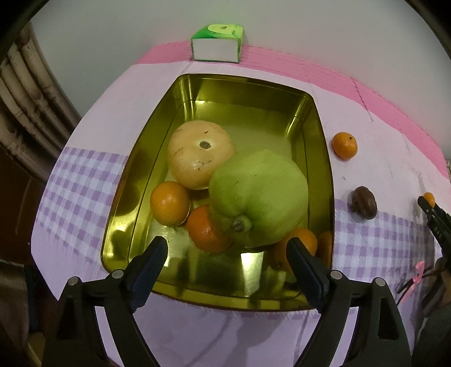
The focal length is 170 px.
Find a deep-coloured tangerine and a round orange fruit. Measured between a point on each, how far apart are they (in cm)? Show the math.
Deep-coloured tangerine: at (204, 230), depth ≈ 12.7 cm
Round orange fruit: at (169, 203), depth ≈ 13.5 cm
Difference in the image plane ≈ 3.6 cm
Depth difference = 13.5 - 12.7 = 0.8 cm
Total distance = √(difference in the image plane² + depth difference²) = √(3.6² + 0.8²) = 3.7 cm
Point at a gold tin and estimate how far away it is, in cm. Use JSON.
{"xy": [328, 181], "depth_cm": 13.4}
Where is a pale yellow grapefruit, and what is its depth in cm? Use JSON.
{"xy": [200, 154], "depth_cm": 13.5}
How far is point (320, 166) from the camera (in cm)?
15.4
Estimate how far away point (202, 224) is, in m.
0.128
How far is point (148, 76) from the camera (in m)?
0.261
